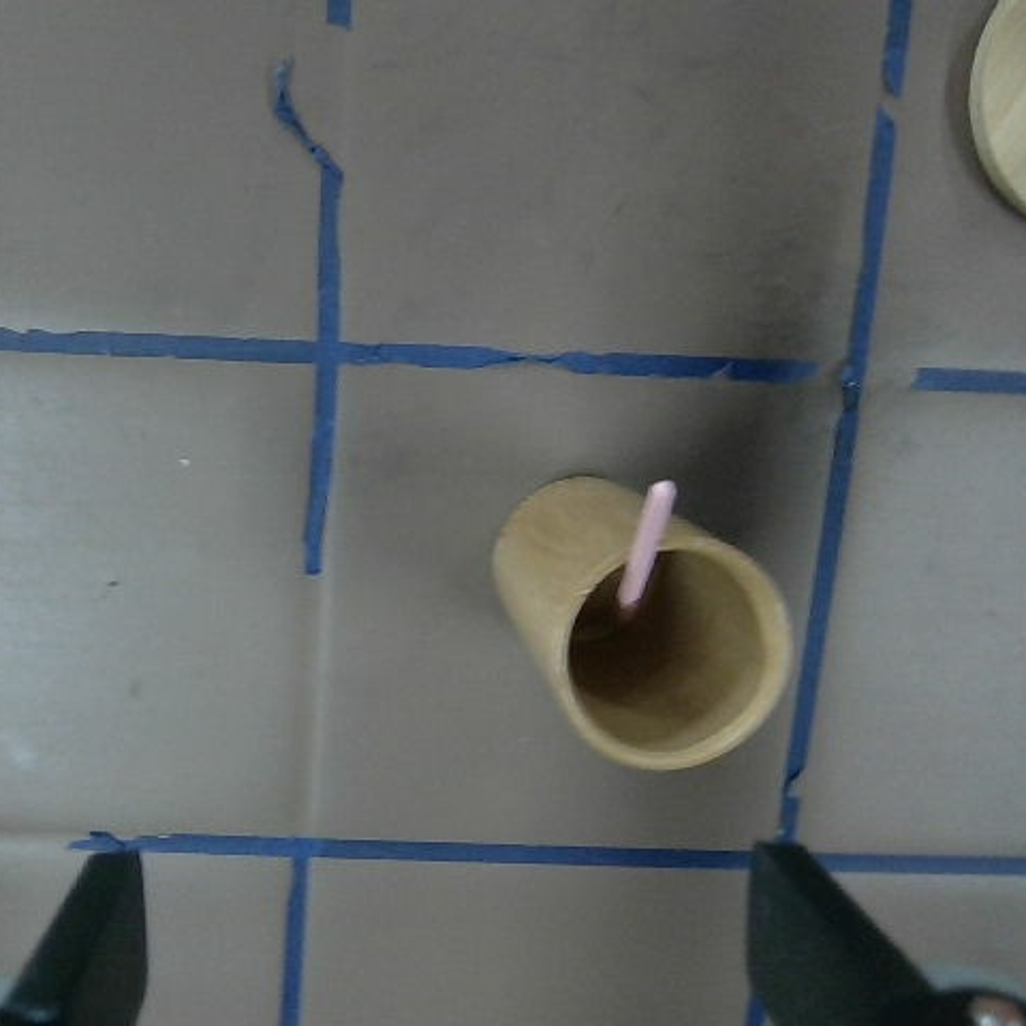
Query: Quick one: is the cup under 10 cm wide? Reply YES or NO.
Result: YES
